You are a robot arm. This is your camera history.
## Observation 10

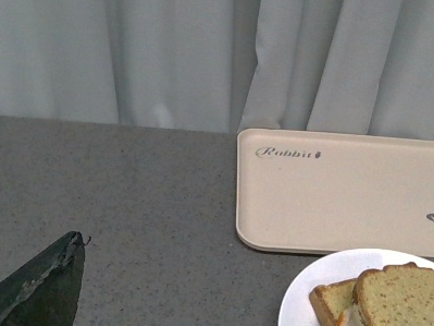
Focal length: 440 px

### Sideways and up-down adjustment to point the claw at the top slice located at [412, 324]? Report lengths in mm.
140mm to the right; 206mm down.

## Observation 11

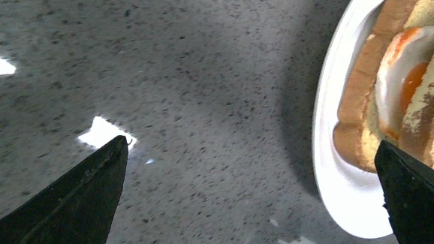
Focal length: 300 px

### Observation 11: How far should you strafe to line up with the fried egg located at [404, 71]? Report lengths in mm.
110mm to the right.

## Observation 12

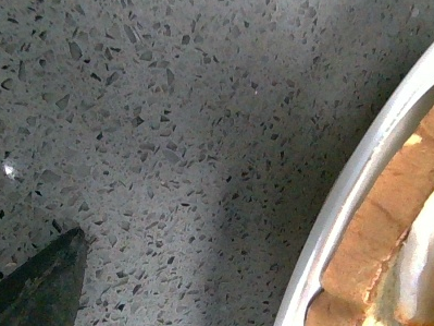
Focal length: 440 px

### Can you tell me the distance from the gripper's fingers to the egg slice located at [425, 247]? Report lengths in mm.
65mm.

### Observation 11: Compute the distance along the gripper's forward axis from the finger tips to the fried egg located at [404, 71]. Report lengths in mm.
99mm.

